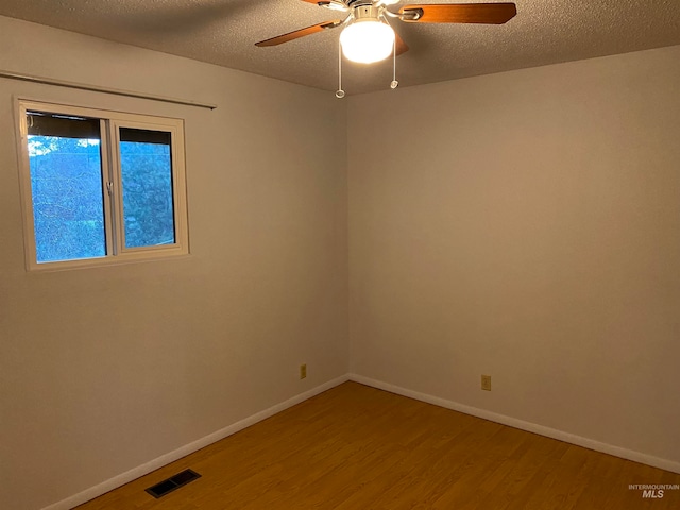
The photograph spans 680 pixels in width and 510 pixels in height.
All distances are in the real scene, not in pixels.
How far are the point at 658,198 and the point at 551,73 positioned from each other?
0.98 meters

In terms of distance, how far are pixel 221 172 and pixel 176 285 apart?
0.78 metres

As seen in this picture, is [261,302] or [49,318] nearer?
[49,318]

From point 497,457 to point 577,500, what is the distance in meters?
0.53

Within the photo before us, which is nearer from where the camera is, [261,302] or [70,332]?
[70,332]

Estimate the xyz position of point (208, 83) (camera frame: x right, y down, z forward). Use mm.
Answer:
(-818, -1070, 3082)

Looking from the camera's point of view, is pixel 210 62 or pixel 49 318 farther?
pixel 210 62

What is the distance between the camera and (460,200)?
11.7 ft

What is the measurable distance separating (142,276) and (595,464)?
289cm

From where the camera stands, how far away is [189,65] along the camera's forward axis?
2971 millimetres

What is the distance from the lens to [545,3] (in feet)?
6.90

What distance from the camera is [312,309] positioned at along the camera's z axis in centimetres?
395

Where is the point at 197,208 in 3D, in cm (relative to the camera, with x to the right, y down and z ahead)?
(-89, -29, 307)

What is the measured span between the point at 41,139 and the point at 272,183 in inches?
58.0

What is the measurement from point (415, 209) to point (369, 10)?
220 cm

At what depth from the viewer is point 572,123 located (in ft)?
9.96

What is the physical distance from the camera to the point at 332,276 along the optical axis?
411cm

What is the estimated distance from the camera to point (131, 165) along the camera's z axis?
109 inches

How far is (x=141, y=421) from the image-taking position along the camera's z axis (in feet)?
9.45

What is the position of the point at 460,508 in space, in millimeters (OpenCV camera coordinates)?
(629, 1323, 2580)

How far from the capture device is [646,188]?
111 inches
